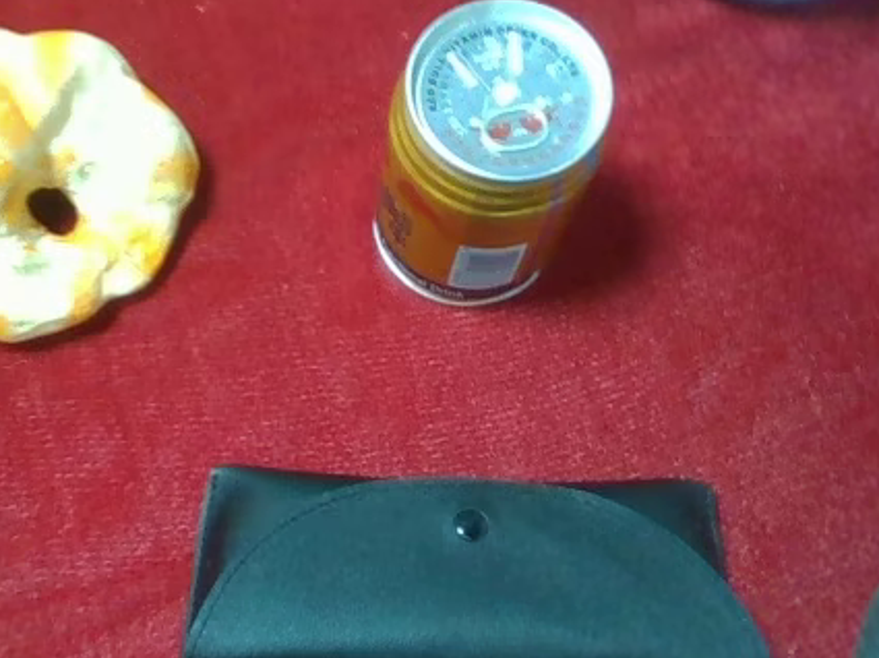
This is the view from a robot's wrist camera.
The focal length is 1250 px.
**Give an estimate of the overall length of the can. I need it in inches. No need to be exact. Number only.**
4

**Teleop here, how wide is the can so I can set the jaws in inches? No need to be exact. Number only.**
2

